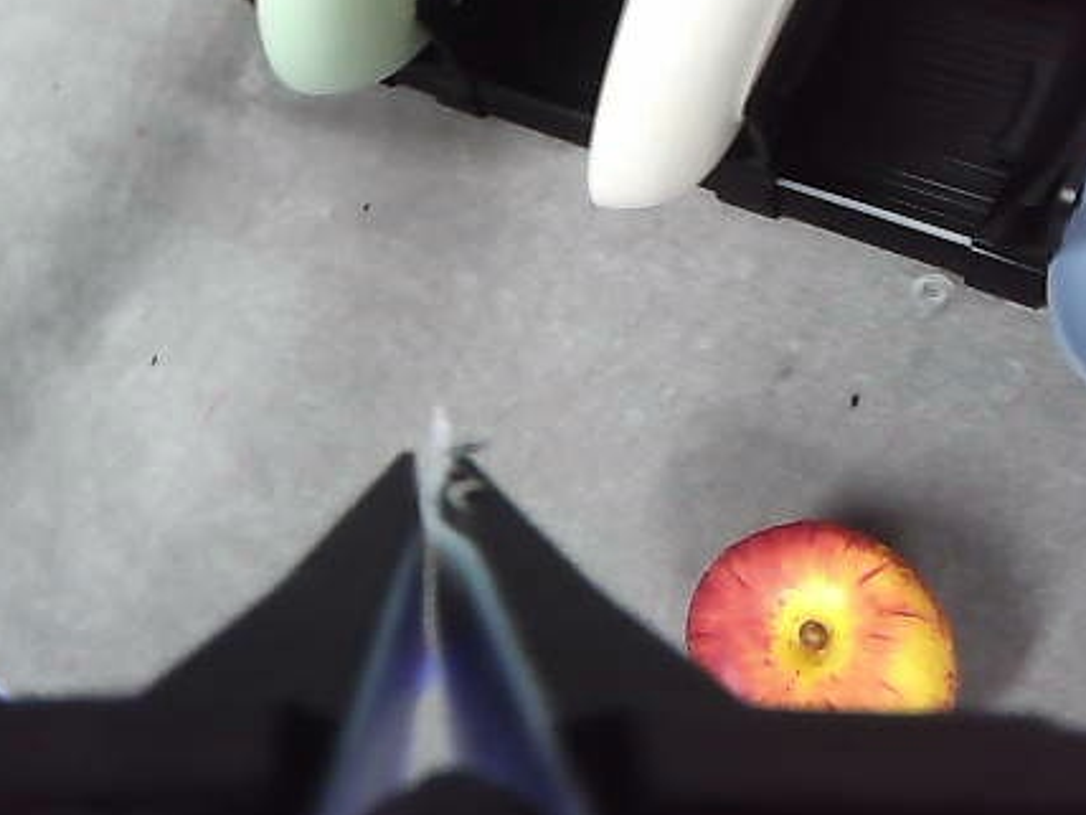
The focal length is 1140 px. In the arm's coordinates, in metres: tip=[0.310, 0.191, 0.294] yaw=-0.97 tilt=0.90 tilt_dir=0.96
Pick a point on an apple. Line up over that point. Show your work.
Apple: at (808, 618)
Going straight down, the gripper lands at: (754, 677)
Error right in the image ≈ 0.015 m
Error up in the image ≈ 0.015 m
Image right, in the arm's axes = (cos(yaw), sin(yaw)) = (cos(-0.97), sin(-0.97)) = (0.565, -0.825)
Image up, in the arm's axes = (-sin(yaw), cos(yaw)) = (0.825, 0.565)
Move = error right * image right + error up * image up = 0.015 * (0.565, -0.825) + 0.015 * (0.825, 0.565) = (0.021, -0.004) m
Target = tip + move = (0.310, 0.191) + (0.021, -0.004) = (0.331, 0.187) m
Distance to move = sqrt(0.021^2 + (-0.004)^2) = 0.021 m
Lined up to begin with (within 0.02 m)? 0.021 >= 0.02, so no
